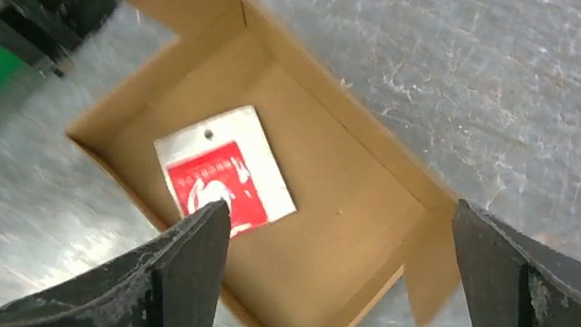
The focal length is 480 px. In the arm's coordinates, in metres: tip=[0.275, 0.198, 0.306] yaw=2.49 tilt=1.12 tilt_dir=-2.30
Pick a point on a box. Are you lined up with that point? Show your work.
Box: at (306, 274)
Going straight down, the gripper lands at: (293, 248)
Error right in the picture ≈ 0.011 m
Error up in the picture ≈ -0.023 m
Picture right, in the arm's axes = (cos(yaw), sin(yaw)) = (cos(2.49), sin(2.49)) = (-0.795, 0.606)
Picture up, in the arm's axes = (-sin(yaw), cos(yaw)) = (-0.606, -0.795)
Move = error right * picture right + error up * picture up = 0.011 * (-0.795, 0.606) + (-0.023) * (-0.606, -0.795) = (0.005, 0.025) m
Target = tip + move = (0.275, 0.198) + (0.005, 0.025) = (0.280, 0.223) m
Distance to move = sqrt(0.005^2 + 0.025^2) = 0.025 m
Lined up (within 0.02 m)? 0.025 >= 0.02, so no
